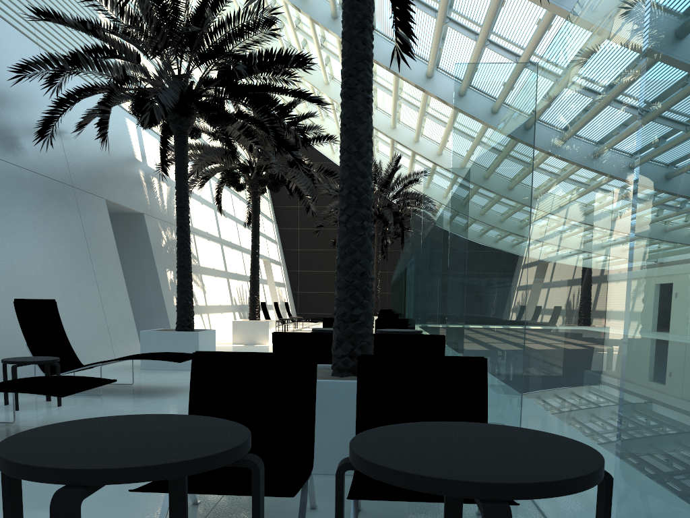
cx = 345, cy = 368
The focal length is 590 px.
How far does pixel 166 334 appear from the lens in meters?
9.78

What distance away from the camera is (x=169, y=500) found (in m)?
2.08

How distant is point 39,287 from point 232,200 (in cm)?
1582

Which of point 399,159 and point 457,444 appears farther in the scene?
point 399,159

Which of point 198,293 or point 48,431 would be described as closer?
point 48,431

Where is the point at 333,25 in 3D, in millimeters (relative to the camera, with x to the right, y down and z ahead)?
(-305, -8866, 15194)

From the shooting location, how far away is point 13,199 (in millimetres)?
8881

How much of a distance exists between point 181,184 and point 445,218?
18.0ft

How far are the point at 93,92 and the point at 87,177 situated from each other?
7.26ft

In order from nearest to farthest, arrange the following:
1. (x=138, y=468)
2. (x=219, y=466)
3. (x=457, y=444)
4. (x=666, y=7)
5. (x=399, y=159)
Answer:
(x=666, y=7) < (x=138, y=468) < (x=219, y=466) < (x=457, y=444) < (x=399, y=159)

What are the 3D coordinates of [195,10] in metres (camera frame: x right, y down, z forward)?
(-2.37, -5.67, 9.31)

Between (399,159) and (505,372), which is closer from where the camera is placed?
(505,372)

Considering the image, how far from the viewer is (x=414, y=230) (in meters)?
9.31

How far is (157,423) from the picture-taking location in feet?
6.16

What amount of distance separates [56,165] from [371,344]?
8660mm

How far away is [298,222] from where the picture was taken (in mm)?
34331

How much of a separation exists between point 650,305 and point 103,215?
12448mm

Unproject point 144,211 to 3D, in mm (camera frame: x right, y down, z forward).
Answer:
(-4802, -3757, 14072)

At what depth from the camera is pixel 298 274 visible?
3464cm

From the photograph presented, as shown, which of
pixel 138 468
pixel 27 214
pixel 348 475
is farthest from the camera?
pixel 27 214

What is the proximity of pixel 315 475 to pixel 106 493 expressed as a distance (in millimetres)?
1308

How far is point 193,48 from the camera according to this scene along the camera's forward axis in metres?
9.03

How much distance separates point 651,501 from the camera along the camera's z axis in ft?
3.36
